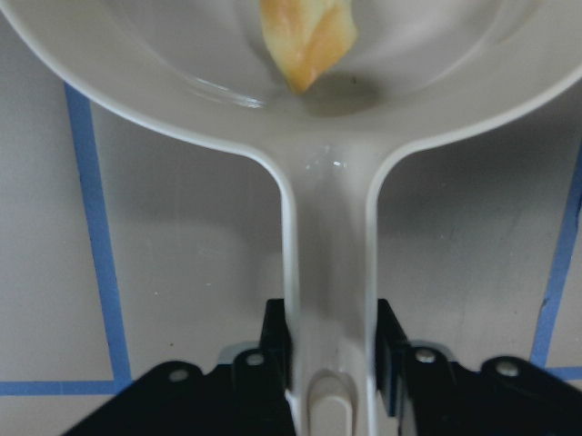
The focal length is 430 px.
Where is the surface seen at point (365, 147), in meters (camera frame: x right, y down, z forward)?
(0.023, -0.024, 0.146)

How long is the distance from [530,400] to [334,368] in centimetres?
7.1

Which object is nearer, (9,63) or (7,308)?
(9,63)

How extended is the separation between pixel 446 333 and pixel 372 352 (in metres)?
0.113

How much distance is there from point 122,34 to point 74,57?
34mm

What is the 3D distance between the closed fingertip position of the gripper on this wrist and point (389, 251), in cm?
7.3

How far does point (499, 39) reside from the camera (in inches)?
6.91

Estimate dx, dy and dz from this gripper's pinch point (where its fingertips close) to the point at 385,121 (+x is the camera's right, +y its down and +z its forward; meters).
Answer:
(0.024, -0.077, 0.013)

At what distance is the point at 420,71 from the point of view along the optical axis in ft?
0.611

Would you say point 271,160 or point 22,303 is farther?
point 22,303

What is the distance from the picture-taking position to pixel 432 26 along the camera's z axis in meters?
0.181

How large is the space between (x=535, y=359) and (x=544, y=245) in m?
0.072

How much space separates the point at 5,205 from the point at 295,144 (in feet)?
0.495

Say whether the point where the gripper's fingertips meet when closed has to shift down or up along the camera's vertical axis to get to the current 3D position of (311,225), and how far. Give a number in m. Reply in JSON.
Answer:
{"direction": "up", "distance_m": 0.036}

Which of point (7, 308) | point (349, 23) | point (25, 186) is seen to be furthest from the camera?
point (7, 308)

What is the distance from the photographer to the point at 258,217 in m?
0.210

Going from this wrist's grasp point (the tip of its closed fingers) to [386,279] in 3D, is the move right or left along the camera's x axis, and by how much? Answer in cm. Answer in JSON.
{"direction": "right", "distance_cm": 3.5}

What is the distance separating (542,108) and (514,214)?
53 millimetres

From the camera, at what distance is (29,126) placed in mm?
191

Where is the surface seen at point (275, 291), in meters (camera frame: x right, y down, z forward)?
(-0.012, 0.039, 0.224)

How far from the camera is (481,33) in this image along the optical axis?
0.180 metres

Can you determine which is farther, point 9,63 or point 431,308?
point 431,308

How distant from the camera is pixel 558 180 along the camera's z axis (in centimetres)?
21.1

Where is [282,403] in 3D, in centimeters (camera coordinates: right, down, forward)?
(-0.3, 3.7, 8.4)

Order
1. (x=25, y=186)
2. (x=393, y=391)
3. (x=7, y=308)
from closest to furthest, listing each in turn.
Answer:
(x=393, y=391), (x=25, y=186), (x=7, y=308)

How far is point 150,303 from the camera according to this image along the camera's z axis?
0.224m

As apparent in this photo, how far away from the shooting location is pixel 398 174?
0.206 metres
